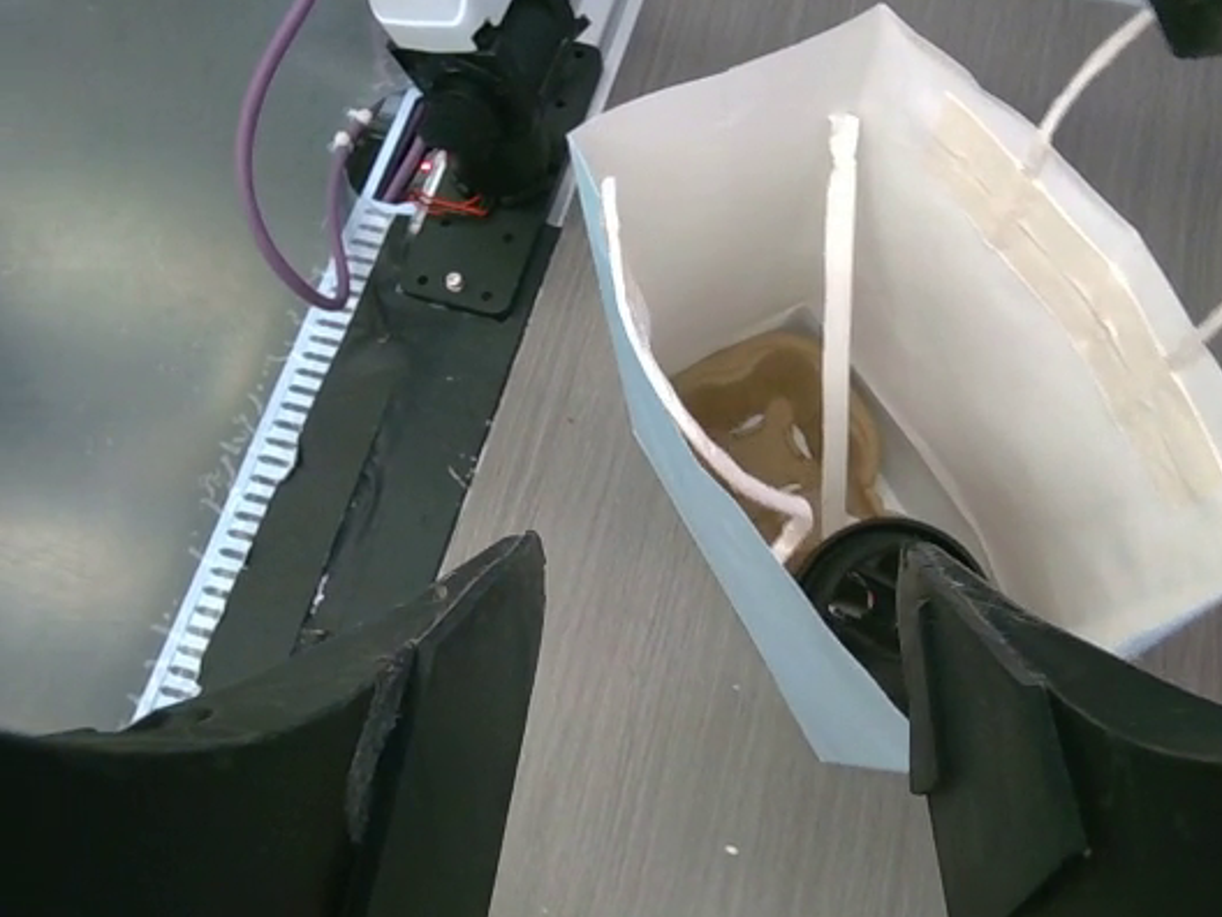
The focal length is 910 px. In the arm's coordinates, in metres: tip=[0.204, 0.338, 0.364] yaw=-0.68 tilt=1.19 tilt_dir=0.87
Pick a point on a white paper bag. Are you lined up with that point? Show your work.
White paper bag: pixel (838, 184)
Spot straight below the gripper: (687, 693)
Offset right in the picture ≈ 0.049 m
Offset up in the picture ≈ 0.170 m
Picture right, in the arm's axes = (cos(yaw), sin(yaw)) = (cos(-0.68), sin(-0.68)) = (0.778, -0.629)
Picture up, in the arm's axes = (-sin(yaw), cos(yaw)) = (0.629, 0.778)
Move = offset right * picture right + offset up * picture up = 0.049 * (0.778, -0.629) + 0.170 * (0.629, 0.778) = (0.145, 0.101) m
Target = tip + move = (0.204, 0.338) + (0.145, 0.101) = (0.349, 0.439) m
Distance to move = sqrt(0.145^2 + 0.101^2) = 0.177 m
Lined up (within 0.02 m)? 0.177 >= 0.02, so no
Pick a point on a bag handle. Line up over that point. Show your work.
Bag handle: pixel (1188, 353)
Spot straight below the gripper: (687, 693)
Offset right in the picture ≈ 0.137 m
Offset up in the picture ≈ 0.080 m
Picture right, in the arm's axes = (cos(yaw), sin(yaw)) = (cos(-0.68), sin(-0.68)) = (0.778, -0.629)
Picture up, in the arm's axes = (-sin(yaw), cos(yaw)) = (0.629, 0.778)
Move = offset right * picture right + offset up * picture up = 0.137 * (0.778, -0.629) + 0.080 * (0.629, 0.778) = (0.157, -0.024) m
Target = tip + move = (0.204, 0.338) + (0.157, -0.024) = (0.361, 0.314) m
Distance to move = sqrt(0.157^2 + (-0.024)^2) = 0.159 m
Already lined up (within 0.02 m)? 0.159 >= 0.02, so no
